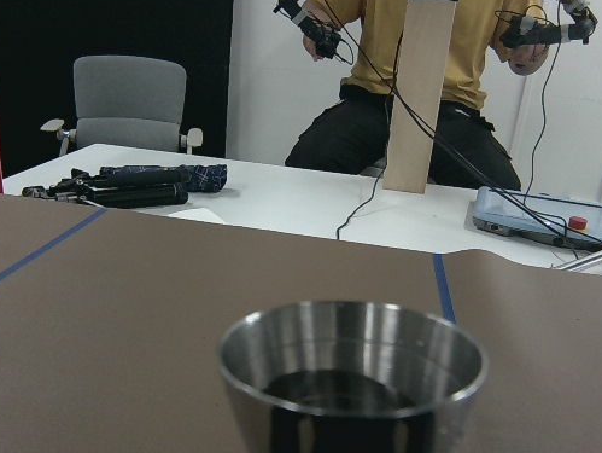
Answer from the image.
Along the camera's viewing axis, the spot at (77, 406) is 35.5 cm out.
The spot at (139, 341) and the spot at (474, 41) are 140.3 cm apart.
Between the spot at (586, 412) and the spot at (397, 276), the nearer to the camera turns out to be the spot at (586, 412).
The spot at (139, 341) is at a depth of 42.9 cm.
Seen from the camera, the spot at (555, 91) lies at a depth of 235.7 cm.
